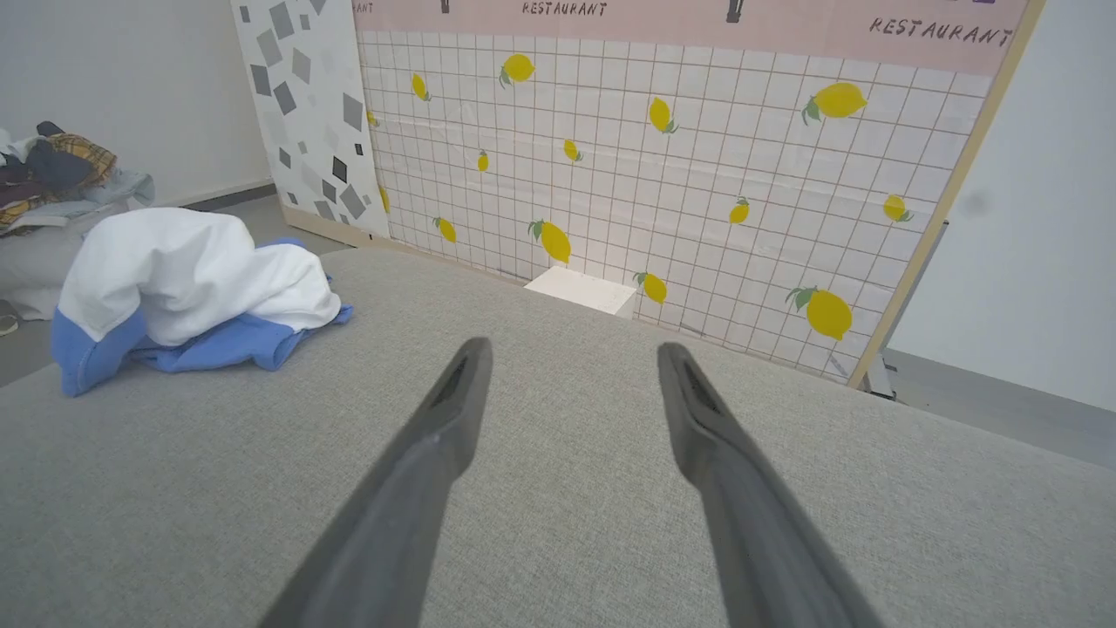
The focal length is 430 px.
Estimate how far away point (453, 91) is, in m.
1.00
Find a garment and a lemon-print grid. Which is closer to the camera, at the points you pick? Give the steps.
Garment: pixel (184, 299), depth ≈ 32.3 cm
Lemon-print grid: pixel (641, 201), depth ≈ 90.2 cm
Depths: 32.3 < 90.2
Answer: garment
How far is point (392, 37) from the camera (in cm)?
101.4
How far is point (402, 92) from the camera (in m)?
1.07
